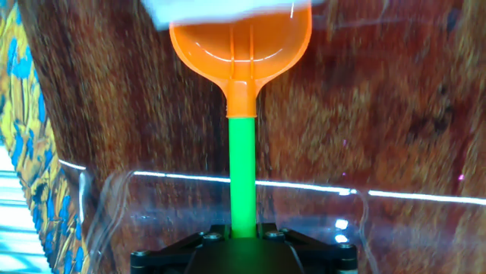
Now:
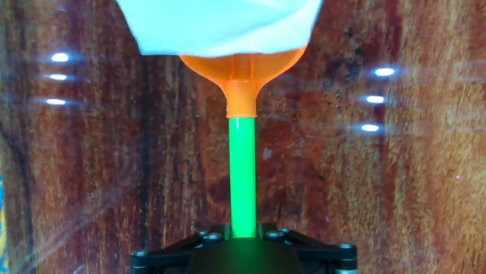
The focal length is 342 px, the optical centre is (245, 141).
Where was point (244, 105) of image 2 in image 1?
moved
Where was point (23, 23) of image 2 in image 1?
[76, 81]
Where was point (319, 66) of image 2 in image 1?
[404, 122]
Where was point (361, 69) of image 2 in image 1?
[448, 125]
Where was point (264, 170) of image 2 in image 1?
[335, 211]
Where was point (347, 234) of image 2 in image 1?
[406, 257]
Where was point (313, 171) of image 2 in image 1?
[382, 212]
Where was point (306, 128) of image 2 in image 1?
[381, 177]
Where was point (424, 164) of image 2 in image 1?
out of view
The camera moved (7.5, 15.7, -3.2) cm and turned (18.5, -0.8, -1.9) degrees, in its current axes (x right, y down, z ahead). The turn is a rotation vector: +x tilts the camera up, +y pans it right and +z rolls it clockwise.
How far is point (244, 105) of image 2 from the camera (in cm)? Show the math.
Same point in image 1: it moved, so can't triangulate
Depth by eye: about 16.3 cm
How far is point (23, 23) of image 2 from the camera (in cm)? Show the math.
Same point in image 1: (76, 81)
Lens distortion: small
Without the rotation = (76, 81) rotated by (-18.5, 0.8, 1.9) degrees = (83, 187)
Disparity in y = 187 - 23 = 164 px
Pixels from centre = 187 - 141 = 46 px
Depth = (focal length * move down - pixels from centre * move ahead) / disparity = (342 * 15.7 - 46 * (-3.2)) / 164 = (5369.4 - (-147.2)) / 164 = 5516.6 / 164 = 33.6 cm
